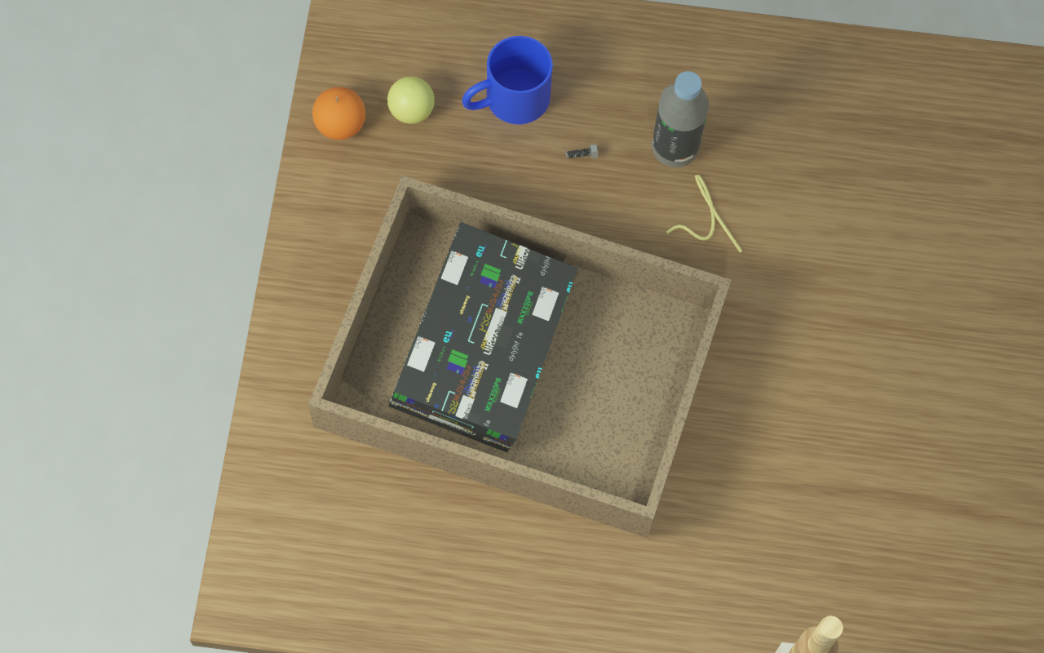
### Is the ball at column 410, row 99 less than 4 metres from the camera? Return a boolean.
true

### Say the depth of point column 602, row 443.
about 2.20 metres

### camera to the mug at column 515, row 81 distance pls
about 2.38 metres

### What's the range from the camera to the bolt at column 583, row 153?
about 2.34 metres

### How far off is point column 262, row 237 from whoever took this picture?
about 3.19 metres

### Can you tell me whether point column 1029, row 279 or point column 155, row 594 is closer to the camera?
point column 1029, row 279

